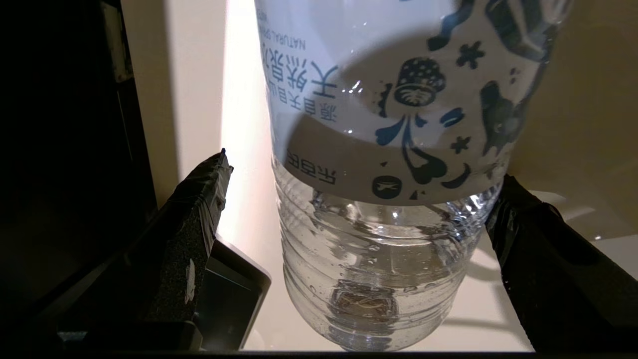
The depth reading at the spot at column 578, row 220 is 137 mm.
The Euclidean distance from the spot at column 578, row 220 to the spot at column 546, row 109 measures 53 mm.
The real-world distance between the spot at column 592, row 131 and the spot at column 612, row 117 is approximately 7 mm.
